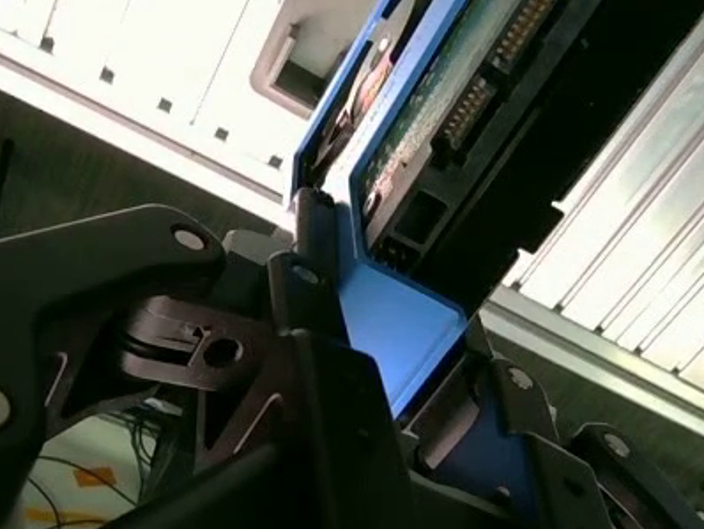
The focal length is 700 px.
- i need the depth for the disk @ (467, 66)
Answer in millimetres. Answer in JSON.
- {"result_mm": 130}
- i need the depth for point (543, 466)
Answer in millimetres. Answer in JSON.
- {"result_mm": 100}
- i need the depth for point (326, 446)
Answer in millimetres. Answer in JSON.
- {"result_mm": 80}
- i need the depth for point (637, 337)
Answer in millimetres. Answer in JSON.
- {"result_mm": 547}
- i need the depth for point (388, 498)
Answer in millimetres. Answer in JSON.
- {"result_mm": 78}
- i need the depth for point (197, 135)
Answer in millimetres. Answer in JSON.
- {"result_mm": 469}
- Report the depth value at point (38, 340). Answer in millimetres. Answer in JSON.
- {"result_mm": 80}
